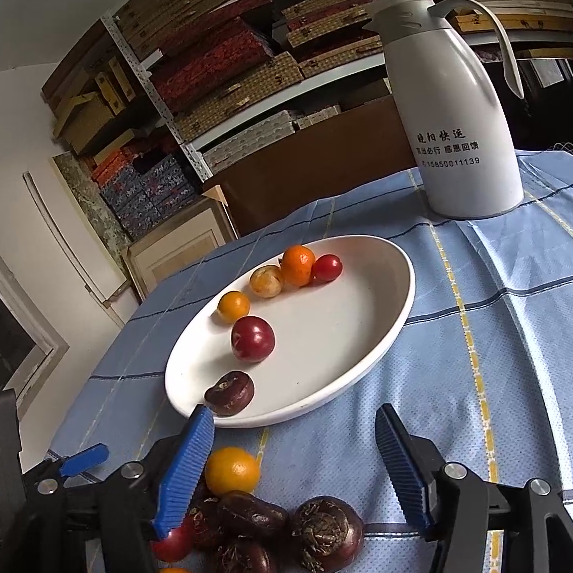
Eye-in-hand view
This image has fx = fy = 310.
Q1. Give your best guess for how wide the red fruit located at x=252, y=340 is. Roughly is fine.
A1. Approximately 39 mm

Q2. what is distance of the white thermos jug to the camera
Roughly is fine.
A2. Approximately 239 mm

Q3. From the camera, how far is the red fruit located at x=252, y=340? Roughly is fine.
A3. Approximately 268 mm

